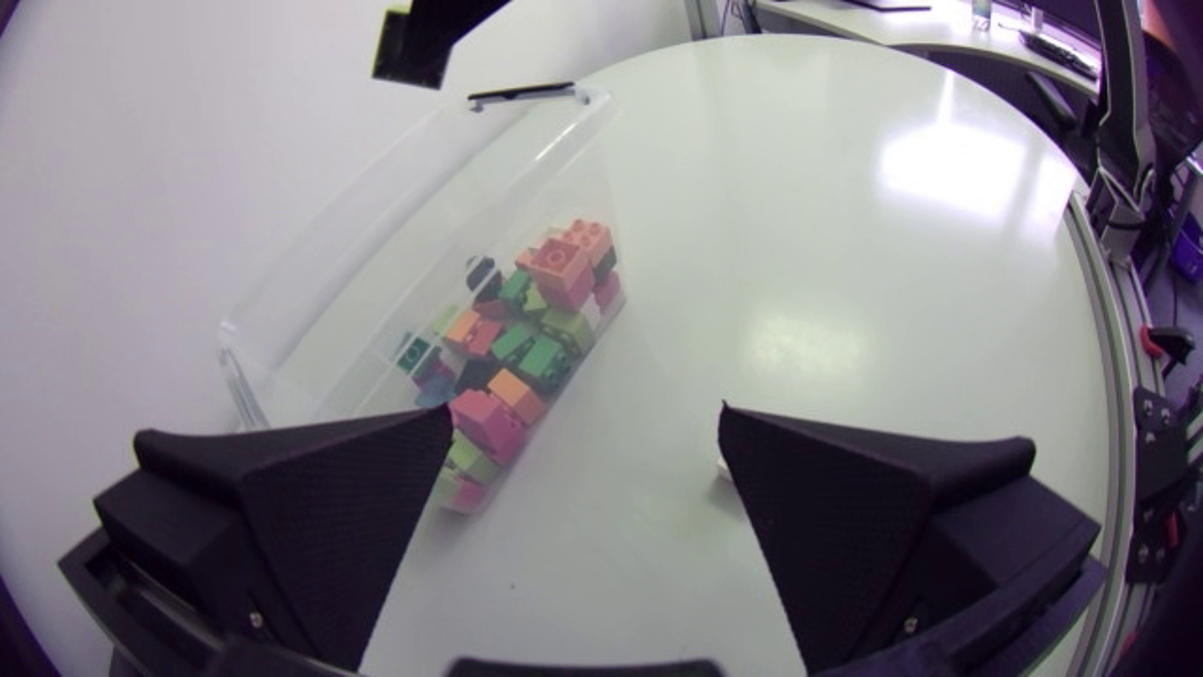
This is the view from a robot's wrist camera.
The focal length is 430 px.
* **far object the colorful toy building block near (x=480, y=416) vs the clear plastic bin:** The colorful toy building block.
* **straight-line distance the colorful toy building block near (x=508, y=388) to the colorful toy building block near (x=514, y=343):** 1.3 inches.
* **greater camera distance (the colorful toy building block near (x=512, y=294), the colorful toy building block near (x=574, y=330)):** The colorful toy building block near (x=574, y=330).
